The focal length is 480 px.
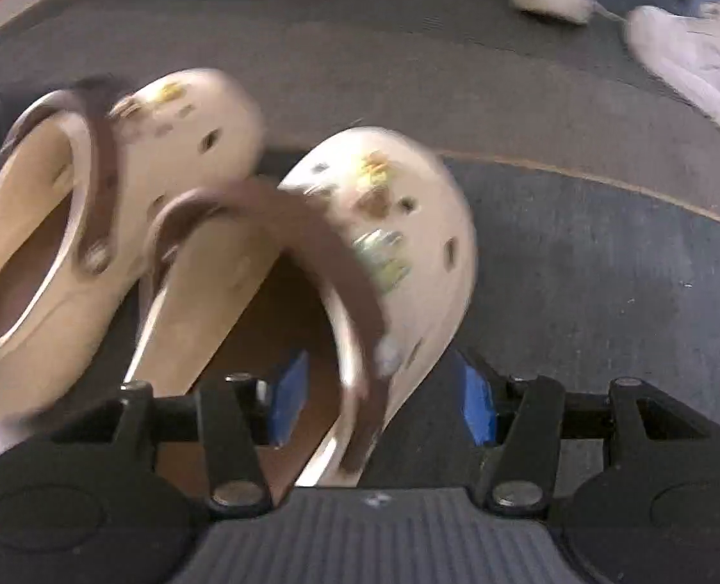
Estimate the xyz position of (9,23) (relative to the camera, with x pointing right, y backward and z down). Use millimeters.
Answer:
(-462, -420, -333)

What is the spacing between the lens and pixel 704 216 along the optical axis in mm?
323

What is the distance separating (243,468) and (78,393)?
8.69 inches

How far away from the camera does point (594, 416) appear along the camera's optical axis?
0.084 m

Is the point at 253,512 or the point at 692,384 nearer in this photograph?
the point at 253,512

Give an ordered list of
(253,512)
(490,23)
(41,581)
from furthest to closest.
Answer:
(490,23) > (253,512) > (41,581)

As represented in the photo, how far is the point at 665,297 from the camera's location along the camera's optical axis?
0.275m

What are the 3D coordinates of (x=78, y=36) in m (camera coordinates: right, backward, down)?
(-0.416, -0.532, -0.361)

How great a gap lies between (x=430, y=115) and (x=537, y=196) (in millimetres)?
126

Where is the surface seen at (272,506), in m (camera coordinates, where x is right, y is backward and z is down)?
(-0.012, -0.060, 0.030)

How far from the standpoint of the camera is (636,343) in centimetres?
25.5

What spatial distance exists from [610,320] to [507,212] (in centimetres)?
10.6

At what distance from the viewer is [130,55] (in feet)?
1.591

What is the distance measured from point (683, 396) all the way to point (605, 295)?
0.275ft

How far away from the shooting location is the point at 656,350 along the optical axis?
0.252 meters

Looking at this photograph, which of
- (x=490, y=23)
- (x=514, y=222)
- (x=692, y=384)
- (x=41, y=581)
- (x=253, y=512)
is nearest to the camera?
(x=41, y=581)

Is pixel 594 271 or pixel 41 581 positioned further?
pixel 594 271

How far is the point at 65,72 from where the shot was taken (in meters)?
0.470

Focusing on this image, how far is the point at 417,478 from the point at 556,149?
29.4cm

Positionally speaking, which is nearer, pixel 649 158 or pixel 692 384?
pixel 692 384

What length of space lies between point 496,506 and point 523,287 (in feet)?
0.789

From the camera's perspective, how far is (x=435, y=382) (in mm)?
245

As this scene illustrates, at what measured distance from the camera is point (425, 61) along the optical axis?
1.508 ft
